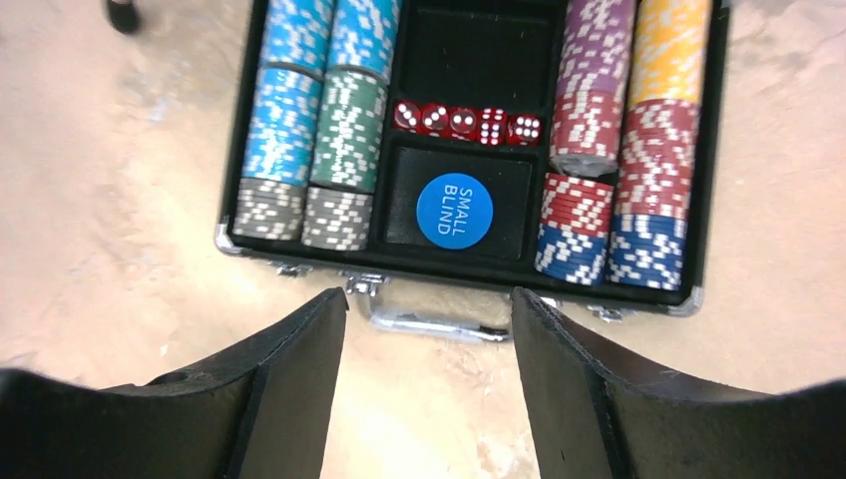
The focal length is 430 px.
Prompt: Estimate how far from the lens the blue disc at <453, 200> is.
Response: 11.2 inches

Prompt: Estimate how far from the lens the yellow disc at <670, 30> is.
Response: 9.8 inches

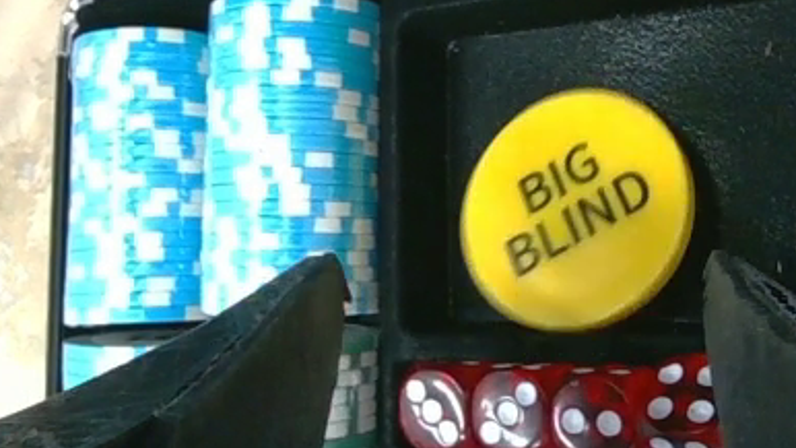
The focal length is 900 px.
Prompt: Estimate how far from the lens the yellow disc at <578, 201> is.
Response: 7.2 inches

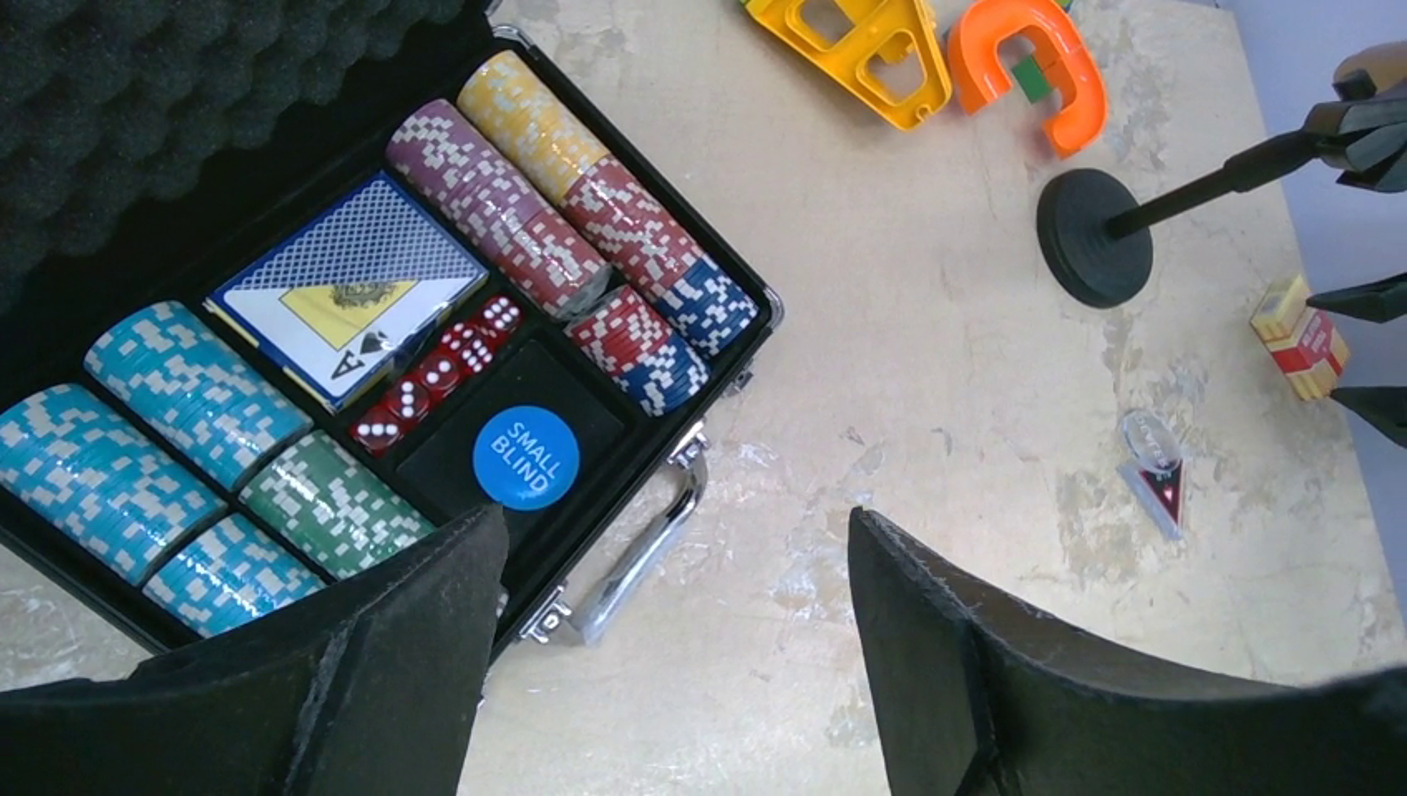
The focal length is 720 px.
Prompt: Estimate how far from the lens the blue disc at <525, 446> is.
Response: 13.4 inches

